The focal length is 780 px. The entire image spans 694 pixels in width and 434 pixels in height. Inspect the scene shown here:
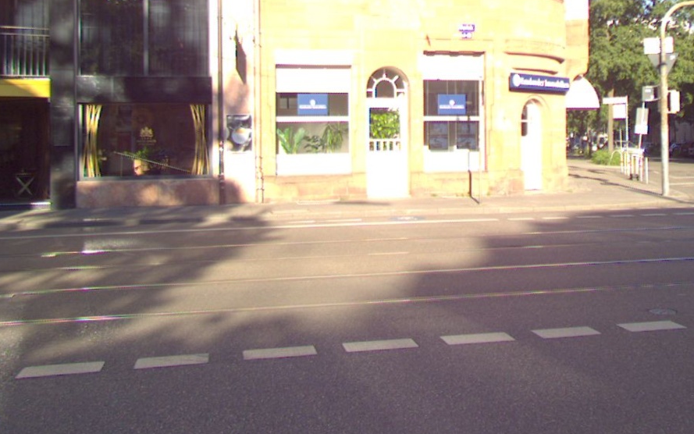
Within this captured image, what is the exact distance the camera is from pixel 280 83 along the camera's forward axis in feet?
59.9

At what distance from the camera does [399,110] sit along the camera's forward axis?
18864mm

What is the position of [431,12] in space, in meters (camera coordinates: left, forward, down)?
(-2.03, 18.31, -4.78)

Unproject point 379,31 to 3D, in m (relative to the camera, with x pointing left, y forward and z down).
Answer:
(-0.76, 18.16, -4.27)

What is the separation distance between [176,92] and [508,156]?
8062mm

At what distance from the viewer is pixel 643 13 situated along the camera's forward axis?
2035 inches

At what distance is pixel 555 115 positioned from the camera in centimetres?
2046

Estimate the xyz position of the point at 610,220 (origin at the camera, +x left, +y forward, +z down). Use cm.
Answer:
(-491, 1430, 7)

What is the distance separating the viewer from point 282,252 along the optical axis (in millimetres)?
10694

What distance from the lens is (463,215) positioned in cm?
1610

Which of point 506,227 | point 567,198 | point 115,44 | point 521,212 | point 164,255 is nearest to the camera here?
point 164,255

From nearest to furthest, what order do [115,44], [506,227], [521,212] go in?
[506,227] → [521,212] → [115,44]

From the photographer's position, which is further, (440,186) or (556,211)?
(440,186)

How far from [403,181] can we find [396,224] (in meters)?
4.82

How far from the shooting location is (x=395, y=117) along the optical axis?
1942 cm

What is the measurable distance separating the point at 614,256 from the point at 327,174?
9.88 metres

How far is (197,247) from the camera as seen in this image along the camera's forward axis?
11633 mm

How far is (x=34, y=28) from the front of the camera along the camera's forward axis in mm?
17339

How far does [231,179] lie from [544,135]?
8.31 m

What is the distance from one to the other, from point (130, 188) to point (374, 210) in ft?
17.9

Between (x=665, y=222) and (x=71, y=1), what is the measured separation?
42.6ft

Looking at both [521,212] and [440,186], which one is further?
[440,186]

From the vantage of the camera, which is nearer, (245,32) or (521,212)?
(521,212)
